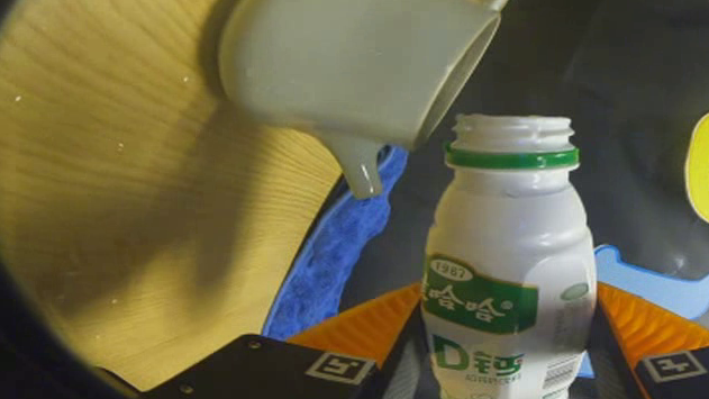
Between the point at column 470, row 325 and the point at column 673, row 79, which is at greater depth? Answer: the point at column 673, row 79
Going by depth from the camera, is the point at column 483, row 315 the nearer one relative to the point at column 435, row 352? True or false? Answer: true
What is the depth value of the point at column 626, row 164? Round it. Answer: 42 centimetres
